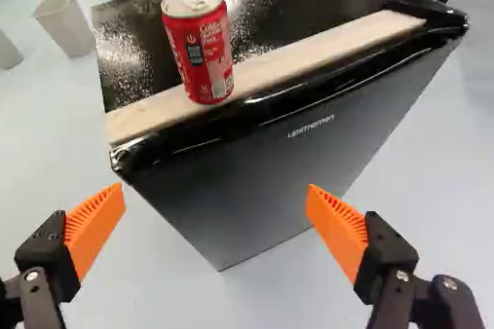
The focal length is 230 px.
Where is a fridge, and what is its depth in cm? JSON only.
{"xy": [276, 173], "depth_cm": 38.2}
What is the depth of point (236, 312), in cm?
79.1
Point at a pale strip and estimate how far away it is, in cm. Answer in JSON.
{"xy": [329, 54], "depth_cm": 29.2}
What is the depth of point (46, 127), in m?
1.490
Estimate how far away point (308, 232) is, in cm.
91.6
